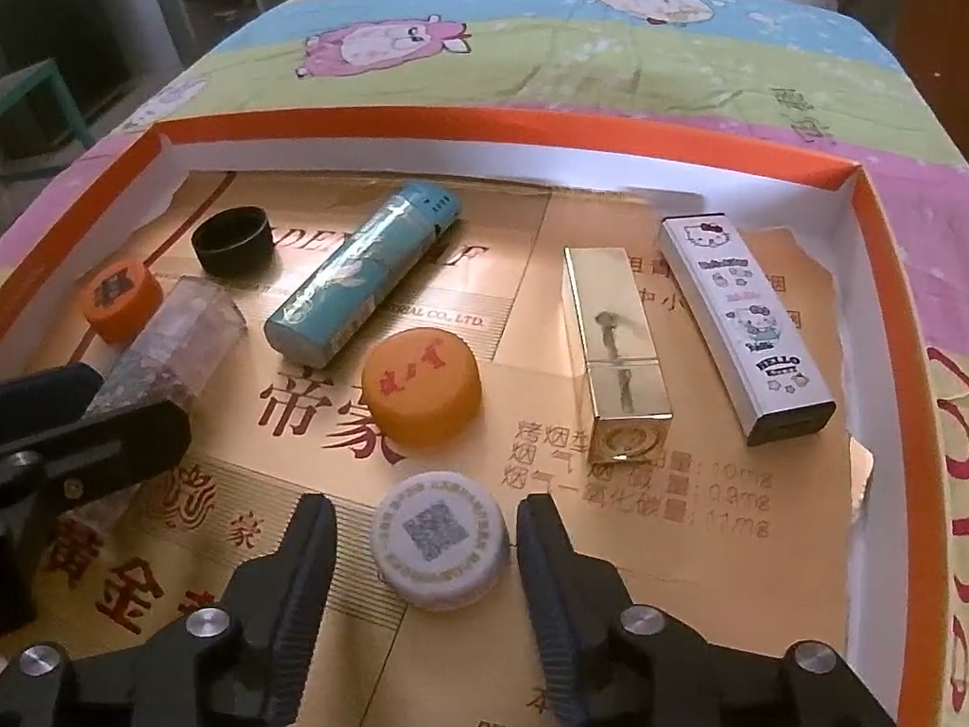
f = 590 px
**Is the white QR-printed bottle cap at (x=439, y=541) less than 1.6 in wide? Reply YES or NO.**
YES

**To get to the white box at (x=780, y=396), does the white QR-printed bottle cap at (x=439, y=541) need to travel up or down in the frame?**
up

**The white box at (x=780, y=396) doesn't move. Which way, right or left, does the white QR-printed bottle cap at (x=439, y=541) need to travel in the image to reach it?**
right

